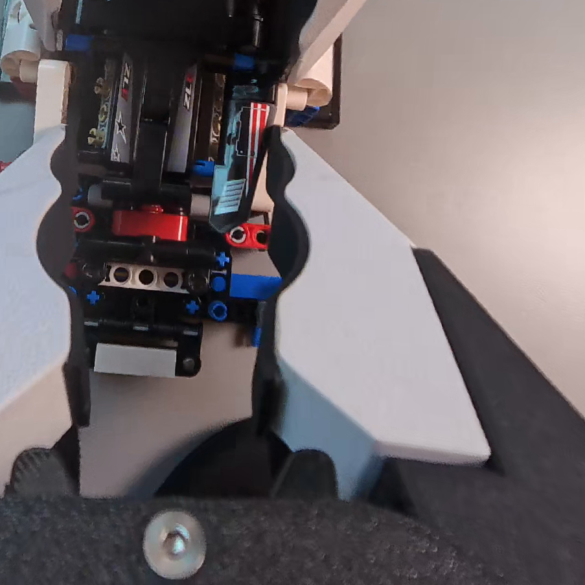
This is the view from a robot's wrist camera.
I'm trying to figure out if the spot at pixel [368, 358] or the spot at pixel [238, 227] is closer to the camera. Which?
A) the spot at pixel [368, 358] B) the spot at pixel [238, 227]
A)
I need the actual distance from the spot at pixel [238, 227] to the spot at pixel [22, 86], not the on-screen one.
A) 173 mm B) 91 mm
B)
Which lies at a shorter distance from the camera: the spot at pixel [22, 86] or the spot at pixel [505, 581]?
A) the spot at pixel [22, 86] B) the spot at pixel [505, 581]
B)
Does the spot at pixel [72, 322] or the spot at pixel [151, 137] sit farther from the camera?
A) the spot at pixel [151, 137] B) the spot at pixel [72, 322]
A)
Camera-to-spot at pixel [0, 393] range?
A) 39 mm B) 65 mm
B)
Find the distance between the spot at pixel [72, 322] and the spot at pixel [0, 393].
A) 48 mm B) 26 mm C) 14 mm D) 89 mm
C)
